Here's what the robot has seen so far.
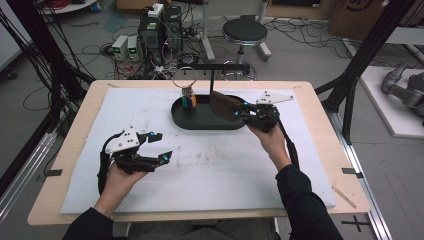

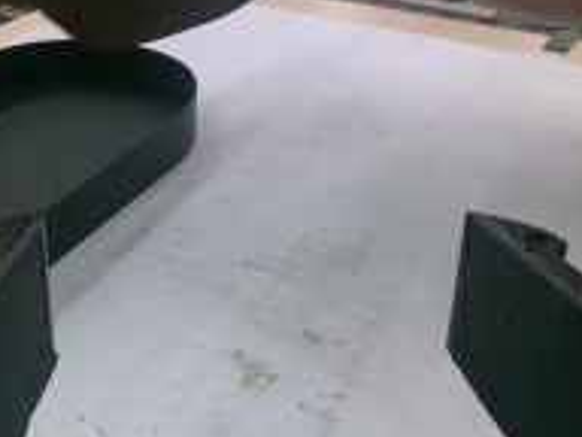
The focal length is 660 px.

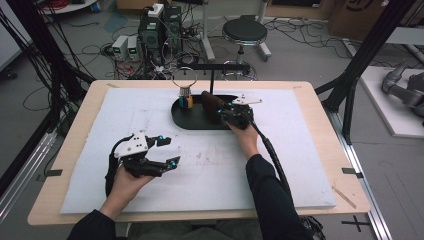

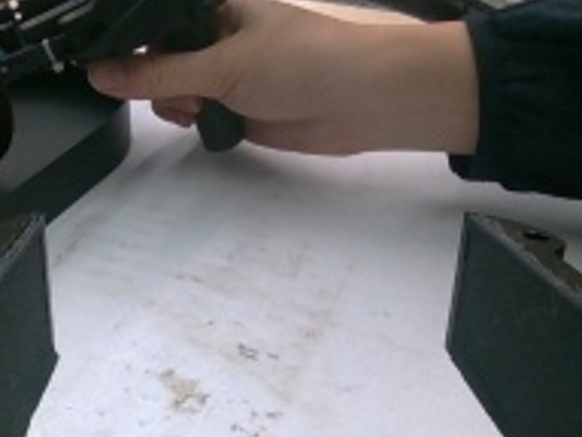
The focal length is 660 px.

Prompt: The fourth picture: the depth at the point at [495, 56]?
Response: 312 millimeters

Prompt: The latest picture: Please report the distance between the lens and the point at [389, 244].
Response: 315 millimeters

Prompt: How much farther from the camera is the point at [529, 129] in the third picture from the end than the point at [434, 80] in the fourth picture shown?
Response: 126 millimeters

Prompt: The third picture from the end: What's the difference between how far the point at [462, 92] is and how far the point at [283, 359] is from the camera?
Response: 227 millimeters

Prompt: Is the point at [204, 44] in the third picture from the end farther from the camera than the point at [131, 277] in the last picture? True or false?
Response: True

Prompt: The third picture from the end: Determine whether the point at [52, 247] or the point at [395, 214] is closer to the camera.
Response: The point at [52, 247]

